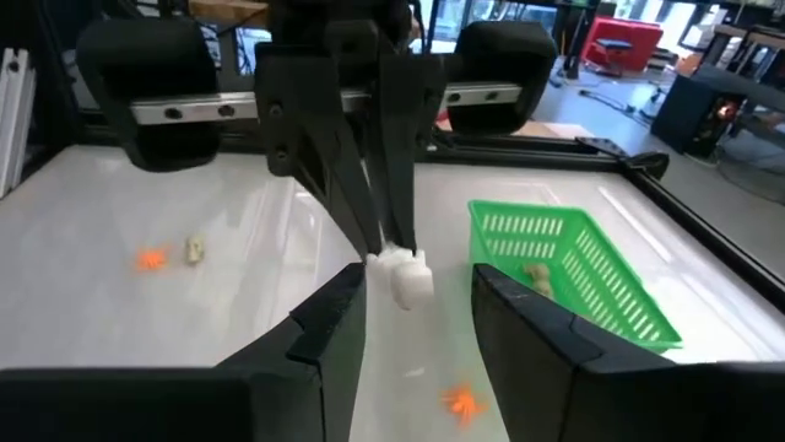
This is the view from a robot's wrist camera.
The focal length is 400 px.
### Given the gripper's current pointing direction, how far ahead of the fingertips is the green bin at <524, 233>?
9.7 in.

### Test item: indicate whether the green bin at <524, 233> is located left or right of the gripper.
Right.

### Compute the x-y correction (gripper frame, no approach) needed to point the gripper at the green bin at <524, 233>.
Right 4.4 in, down 3.4 in.

